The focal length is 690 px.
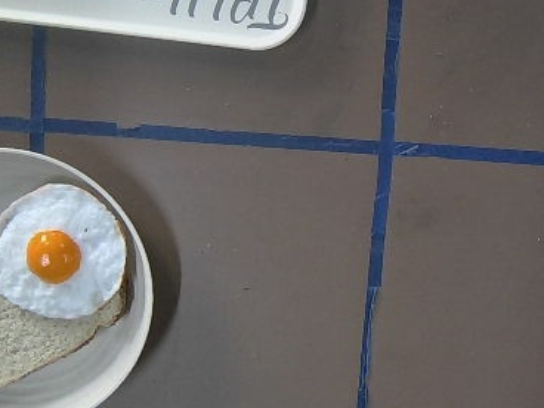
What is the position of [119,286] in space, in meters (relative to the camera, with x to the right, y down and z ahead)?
(-0.102, 0.055, 0.475)

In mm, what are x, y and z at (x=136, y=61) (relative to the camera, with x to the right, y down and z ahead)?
(-92, -98, 483)

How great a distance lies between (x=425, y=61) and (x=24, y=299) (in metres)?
0.313

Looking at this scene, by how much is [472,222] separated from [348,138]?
0.353ft

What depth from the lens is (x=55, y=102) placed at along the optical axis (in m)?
0.490

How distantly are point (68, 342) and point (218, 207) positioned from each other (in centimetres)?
13.6

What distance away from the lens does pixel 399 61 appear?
47.0 cm

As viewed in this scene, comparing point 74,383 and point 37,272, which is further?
point 74,383

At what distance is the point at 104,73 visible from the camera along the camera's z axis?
1.593 feet

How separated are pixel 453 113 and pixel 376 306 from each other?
149 mm

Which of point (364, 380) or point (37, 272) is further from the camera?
point (364, 380)

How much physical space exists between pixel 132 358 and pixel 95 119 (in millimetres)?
166

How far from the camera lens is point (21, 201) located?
476 millimetres

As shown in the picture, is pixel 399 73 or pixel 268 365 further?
pixel 268 365

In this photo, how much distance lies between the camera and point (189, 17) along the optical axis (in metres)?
0.476

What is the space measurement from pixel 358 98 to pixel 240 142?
0.088 meters

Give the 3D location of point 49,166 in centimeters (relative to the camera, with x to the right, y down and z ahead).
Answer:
(-14.9, -2.5, 48.2)

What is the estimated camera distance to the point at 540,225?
0.477 meters

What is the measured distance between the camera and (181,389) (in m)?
0.509

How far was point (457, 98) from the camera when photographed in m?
0.470

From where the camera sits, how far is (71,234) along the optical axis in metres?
0.470
